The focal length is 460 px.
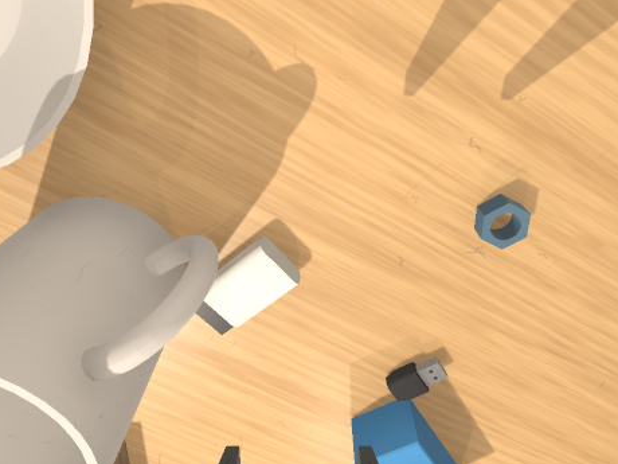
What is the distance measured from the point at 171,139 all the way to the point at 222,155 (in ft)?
0.071

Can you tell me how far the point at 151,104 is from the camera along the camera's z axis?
184 millimetres

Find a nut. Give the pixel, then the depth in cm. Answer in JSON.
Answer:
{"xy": [509, 229], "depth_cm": 20.2}

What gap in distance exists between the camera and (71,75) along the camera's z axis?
0.515 feet

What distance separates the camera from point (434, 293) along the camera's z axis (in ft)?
0.734

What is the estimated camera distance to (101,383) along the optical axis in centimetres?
13.9

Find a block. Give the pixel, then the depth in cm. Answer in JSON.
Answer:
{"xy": [405, 445], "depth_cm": 23.0}

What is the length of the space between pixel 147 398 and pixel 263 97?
0.181 metres

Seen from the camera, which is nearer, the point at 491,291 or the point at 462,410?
the point at 491,291

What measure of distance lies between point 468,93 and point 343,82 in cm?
4.9

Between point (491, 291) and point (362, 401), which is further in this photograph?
point (362, 401)

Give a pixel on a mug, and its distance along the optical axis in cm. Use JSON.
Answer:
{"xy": [55, 334], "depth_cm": 13.5}

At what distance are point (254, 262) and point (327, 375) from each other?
87 mm

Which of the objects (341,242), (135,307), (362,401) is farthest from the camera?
(362,401)

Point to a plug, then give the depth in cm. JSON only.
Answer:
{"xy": [247, 285], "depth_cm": 20.7}

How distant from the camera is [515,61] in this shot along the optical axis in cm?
17.4

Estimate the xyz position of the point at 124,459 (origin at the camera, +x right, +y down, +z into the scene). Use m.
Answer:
(-0.109, 0.134, 0.274)

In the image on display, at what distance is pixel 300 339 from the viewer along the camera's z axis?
0.238 metres

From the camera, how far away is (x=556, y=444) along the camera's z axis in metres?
0.271

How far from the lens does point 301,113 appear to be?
185 millimetres

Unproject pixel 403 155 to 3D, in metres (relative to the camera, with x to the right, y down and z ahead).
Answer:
(0.039, -0.032, 0.192)
